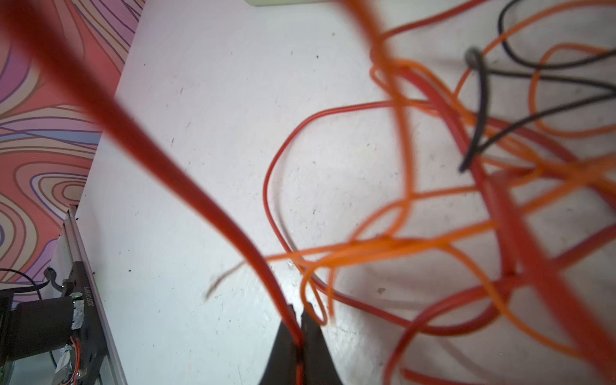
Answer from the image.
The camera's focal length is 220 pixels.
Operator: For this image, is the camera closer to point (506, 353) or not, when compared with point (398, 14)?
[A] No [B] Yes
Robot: B
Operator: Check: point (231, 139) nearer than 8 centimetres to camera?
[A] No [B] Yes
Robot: A
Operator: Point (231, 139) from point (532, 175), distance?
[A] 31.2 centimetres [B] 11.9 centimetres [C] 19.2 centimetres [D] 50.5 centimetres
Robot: C
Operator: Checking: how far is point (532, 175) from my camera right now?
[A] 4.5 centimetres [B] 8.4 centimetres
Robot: B
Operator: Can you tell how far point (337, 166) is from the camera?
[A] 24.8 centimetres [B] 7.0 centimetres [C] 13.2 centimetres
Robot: C
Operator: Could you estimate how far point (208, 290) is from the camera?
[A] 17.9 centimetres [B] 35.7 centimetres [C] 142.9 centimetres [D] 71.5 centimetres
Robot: A
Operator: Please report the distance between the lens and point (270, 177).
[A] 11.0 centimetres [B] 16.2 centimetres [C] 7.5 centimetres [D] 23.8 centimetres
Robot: B
